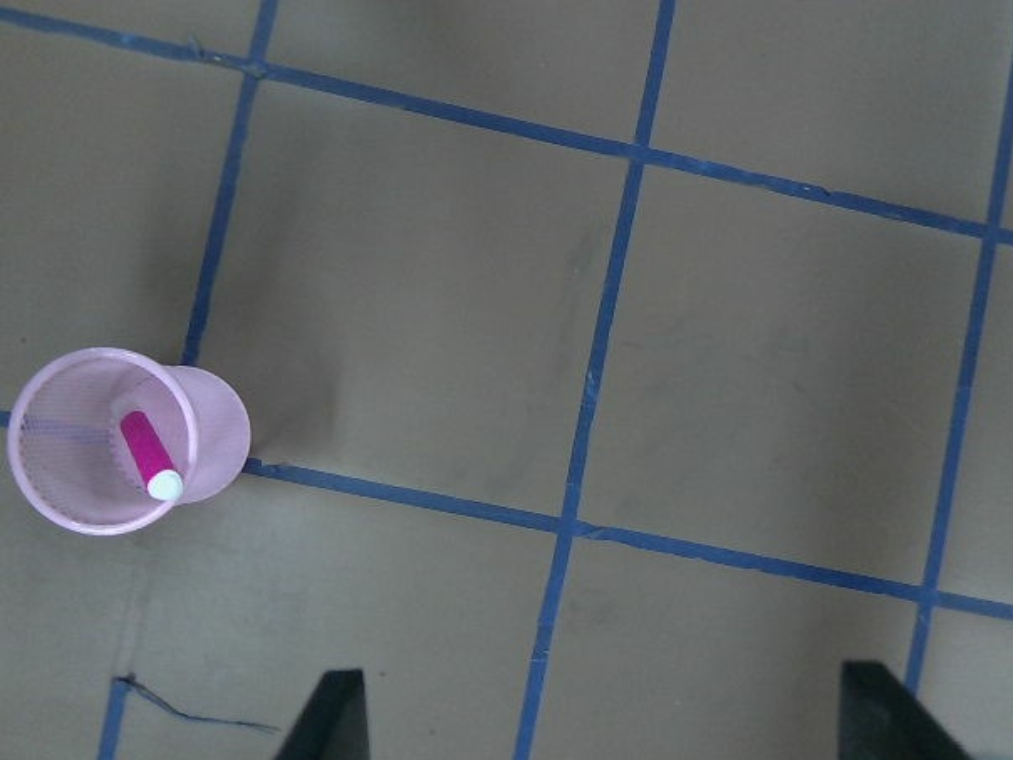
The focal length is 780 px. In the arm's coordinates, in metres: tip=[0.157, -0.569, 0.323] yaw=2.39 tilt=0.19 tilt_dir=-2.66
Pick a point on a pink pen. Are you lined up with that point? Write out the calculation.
Pink pen: pixel (158, 473)
Where the gripper would land: (529, 534)
Gap right in the image ~ -0.178 m
Gap up in the image ~ 0.044 m
Image right, in the arm's axes = (cos(yaw), sin(yaw)) = (cos(2.39), sin(2.39)) = (-0.731, 0.683)
Image up, in the arm's axes = (-sin(yaw), cos(yaw)) = (-0.683, -0.731)
Move = gap right * image right + gap up * image up = -0.178 * (-0.731, 0.683) + 0.044 * (-0.683, -0.731) = (0.100, -0.154) m
New position = tip + move = (0.157, -0.569) + (0.100, -0.154) = (0.257, -0.723) m
Distance to move = sqrt(0.100**2 + (-0.154)**2) = 0.184 m
Lined up (within 0.02 m)? 0.184 >= 0.02, so no
